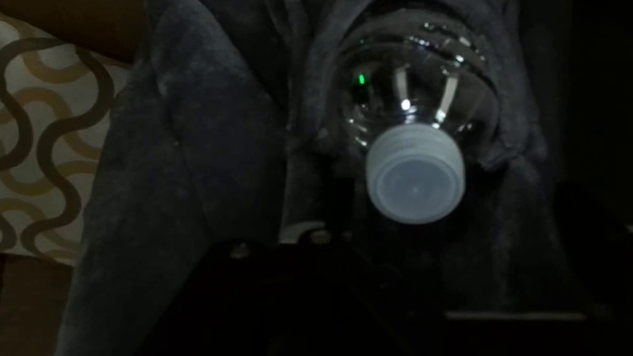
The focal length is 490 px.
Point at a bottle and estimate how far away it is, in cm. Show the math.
Position in the image: (418, 106)
Edges: (341, 136), (491, 88)
Apparent size = sqrt((491 - 341)^2 + (136 - 88)^2) = 157 px
Physical size ≈ 5.3 cm
Distance = focal length * physical size / apparent size = 490 * 5.3 / 157 = 16.5 cm
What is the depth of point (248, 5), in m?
0.28
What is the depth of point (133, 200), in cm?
17.7
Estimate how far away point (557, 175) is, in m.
0.18
